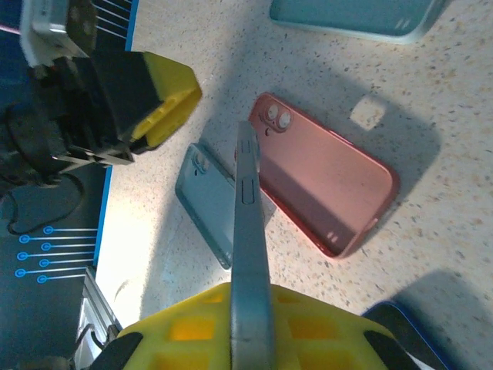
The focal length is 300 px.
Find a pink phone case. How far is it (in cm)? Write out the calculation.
Position in the image: (334, 190)
Edges: (285, 212), (335, 132)
Size in the image = √((335 − 285)² + (212 − 132)²) = 94 px
Physical size ≈ 7.5 cm
Depth = focal length × physical size / size in the image = 300 × 7.5 / 94 = 23.9 cm
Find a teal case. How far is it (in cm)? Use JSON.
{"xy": [389, 21], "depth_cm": 19.7}
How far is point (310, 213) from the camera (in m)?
0.233
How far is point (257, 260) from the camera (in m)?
0.077
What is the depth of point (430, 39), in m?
0.179
